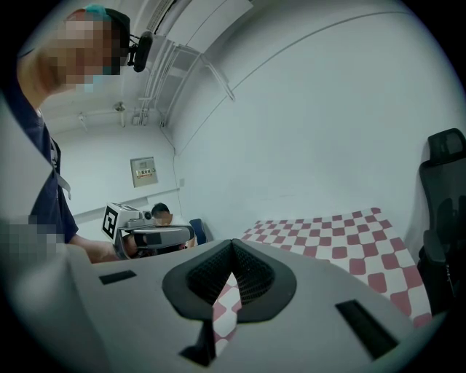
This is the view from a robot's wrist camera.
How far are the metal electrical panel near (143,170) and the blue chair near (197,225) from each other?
147.2 centimeters
